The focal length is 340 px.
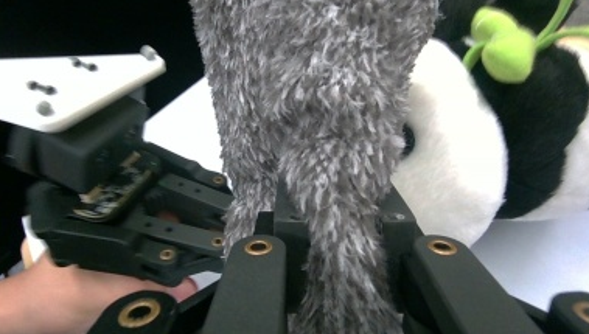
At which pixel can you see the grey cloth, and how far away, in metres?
(316,104), 0.082 metres

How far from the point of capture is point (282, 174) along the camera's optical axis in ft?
0.30

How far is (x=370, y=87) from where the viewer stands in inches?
3.18

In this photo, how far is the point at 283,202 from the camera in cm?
8.6

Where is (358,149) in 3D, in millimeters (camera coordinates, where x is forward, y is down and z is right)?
(82, -4, 16)

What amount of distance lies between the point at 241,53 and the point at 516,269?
22.4 cm

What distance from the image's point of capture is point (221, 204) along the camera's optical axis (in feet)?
0.61

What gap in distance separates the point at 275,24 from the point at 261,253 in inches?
2.23

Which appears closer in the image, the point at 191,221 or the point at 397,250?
the point at 397,250

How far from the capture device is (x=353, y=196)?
8.0 cm

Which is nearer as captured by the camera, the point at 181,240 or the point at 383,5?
the point at 383,5

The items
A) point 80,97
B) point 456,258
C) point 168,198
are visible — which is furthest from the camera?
point 168,198

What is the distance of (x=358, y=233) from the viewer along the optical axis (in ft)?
0.26

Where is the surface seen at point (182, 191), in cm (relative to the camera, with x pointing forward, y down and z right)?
(18.5, 1.4, -6.1)

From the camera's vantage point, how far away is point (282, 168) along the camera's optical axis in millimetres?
92

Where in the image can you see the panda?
[456,167]

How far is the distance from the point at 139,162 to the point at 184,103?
282 mm

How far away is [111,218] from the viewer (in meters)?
0.16

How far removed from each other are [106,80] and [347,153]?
0.422ft
